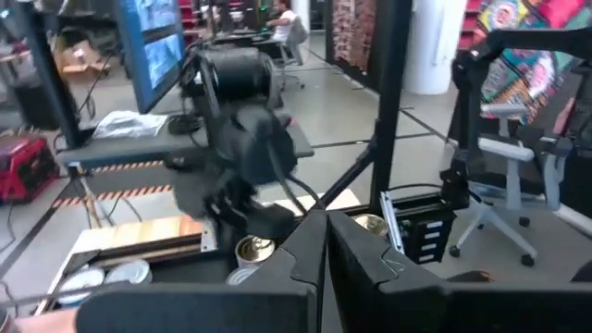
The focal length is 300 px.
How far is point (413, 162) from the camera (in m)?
2.793
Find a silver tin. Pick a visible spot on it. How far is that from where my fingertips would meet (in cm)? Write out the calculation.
Where the fingertips would meet: at (326, 221), depth: about 11.0 cm
Silver tin: at (132, 272), depth: about 63.8 cm
Forward = object depth - fingertip depth = 63.8 - 11.0 = 52.8 cm
Right of the fingertips: about -36.7 cm
Down from the fingertips: about 20.2 cm
Distance = sqrt(forward^2 + right^2 + down^2) = sqrt(52.8^2 + (-36.7)^2 + 20.2^2) = 67.4 cm
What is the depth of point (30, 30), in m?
0.756
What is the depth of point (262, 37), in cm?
389.1
